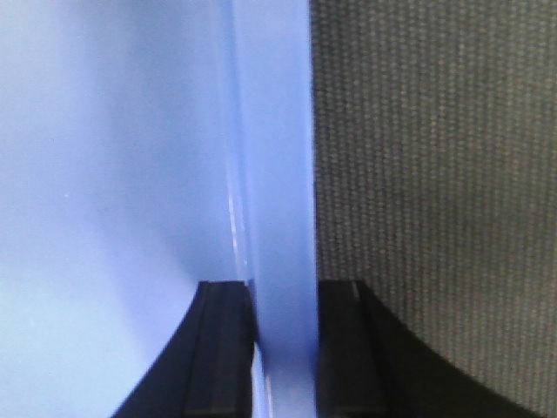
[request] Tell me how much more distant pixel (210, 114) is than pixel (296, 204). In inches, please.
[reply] 1.0 in.
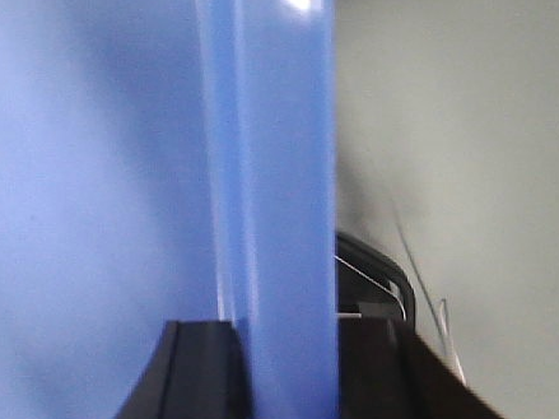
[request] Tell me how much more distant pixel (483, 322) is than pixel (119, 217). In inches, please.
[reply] 33.6 in.
